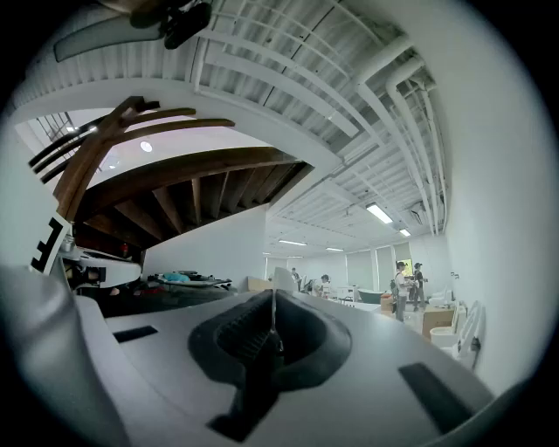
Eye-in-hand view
Seen from the camera, the point at (x=271, y=125) lies at a depth of 3.1 ft.
The camera's distance to the point at (x=224, y=275) comes out to 6.0 ft.
The distance between the lens and the point at (x=395, y=186) is 5.9 ft.
Between the point at (x=342, y=162) and the point at (x=244, y=277), the one closer to the camera is the point at (x=342, y=162).
